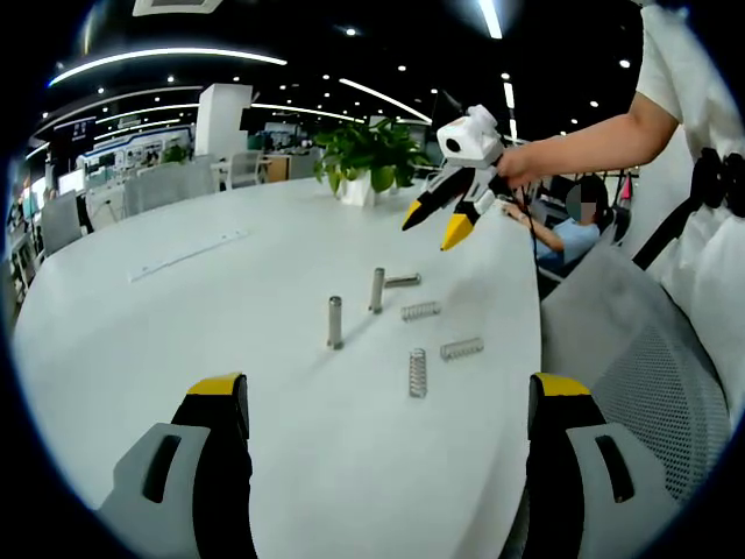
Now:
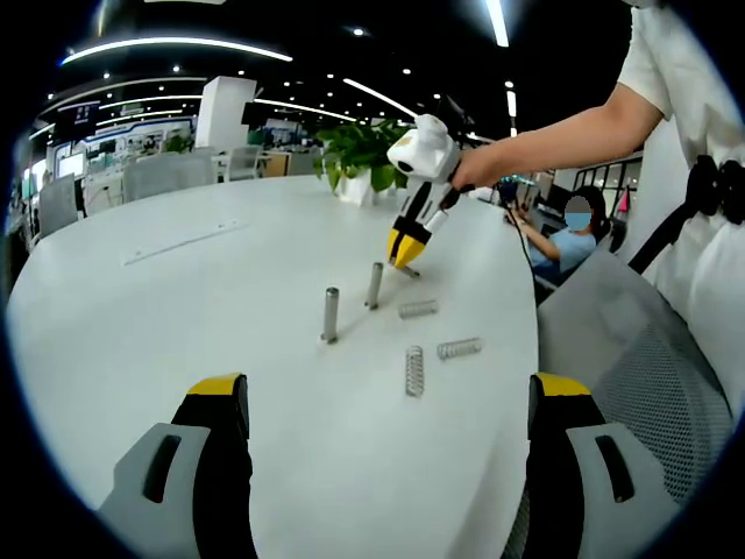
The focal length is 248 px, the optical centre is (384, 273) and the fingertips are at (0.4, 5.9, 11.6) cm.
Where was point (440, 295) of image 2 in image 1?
[442, 296]
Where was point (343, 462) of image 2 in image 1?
[348, 464]
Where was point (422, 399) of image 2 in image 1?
[426, 400]
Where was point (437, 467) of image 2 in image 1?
[439, 467]
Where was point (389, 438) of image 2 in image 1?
[393, 439]
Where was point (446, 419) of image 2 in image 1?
[449, 420]
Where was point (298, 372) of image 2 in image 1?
[303, 378]
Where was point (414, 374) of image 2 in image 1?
[418, 375]
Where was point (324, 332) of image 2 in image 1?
[329, 338]
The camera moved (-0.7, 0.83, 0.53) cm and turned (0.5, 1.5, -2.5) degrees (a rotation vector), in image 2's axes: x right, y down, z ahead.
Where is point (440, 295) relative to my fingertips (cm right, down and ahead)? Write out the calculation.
In image 1: (442, 296)
Lens distortion: small
Corrected for the turn = (442, 296) rotated by (-0.5, -1.5, 2.5) degrees = (434, 300)
Parallax in x = 434 - 440 = -6 px, too small to triangulate
Depth by eye ≈ 35.9 cm
Right of the camera ≈ 8.3 cm
Down from the camera ≈ 3.3 cm
From the fingertips = (right, down, depth) - fingertips = (8.3, 3.3, 35.9) - (0.4, 5.9, 11.6) = (7.9, -2.6, 24.3) cm
Between the fingers? no
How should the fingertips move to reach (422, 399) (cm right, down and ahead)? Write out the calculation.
In image 1: (426, 400)
Lens distortion: small
Corrected for the turn = (426, 400) rotated by (-0.5, -1.5, 2.5) degrees = (414, 404)
Parallax in x = 414 - 422 = -8 px, too small to triangulate
Depth by eye ≈ 19.2 cm
Right of the camera ≈ 3.3 cm
Down from the camera ≈ 10.9 cm
From the fingertips = (right, down, depth) - fingertips = (3.3, 10.9, 19.2) - (0.4, 5.9, 11.6) = (2.9, 5.0, 7.6) cm
Between the fingers? no
